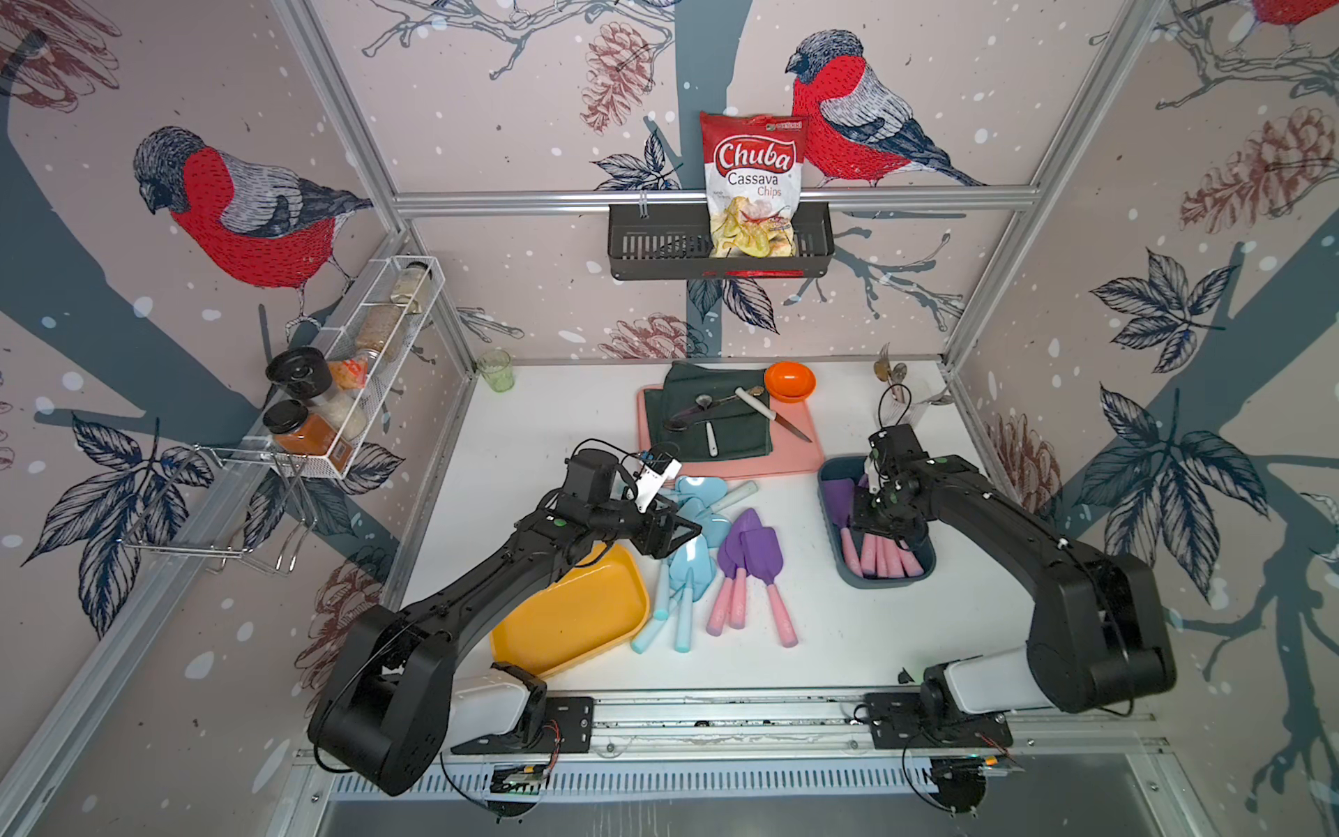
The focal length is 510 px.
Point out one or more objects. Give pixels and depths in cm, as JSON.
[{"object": "white wire spice rack", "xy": [344, 384], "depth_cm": 69.6}, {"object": "dark metal spoon", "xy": [678, 422], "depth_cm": 110.2}, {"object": "orange bowl", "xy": [784, 381], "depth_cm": 112.8}, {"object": "pink cutting board", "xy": [797, 447], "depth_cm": 106.7}, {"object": "white handled small spoon", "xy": [711, 439], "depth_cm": 107.1}, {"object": "dark green cloth", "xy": [693, 395], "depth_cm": 115.6}]
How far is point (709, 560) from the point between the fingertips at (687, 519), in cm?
12.9
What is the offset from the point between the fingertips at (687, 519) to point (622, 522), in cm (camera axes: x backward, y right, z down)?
9.5, -9.4, -1.8
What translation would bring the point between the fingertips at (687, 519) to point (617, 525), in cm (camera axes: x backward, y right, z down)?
9.9, -10.0, -1.5
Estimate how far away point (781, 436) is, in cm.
109.0
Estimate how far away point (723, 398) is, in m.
1.147
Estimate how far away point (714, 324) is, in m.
1.218
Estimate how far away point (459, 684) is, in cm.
54.9
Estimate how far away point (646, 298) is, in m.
1.153
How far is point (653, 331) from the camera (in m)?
1.230
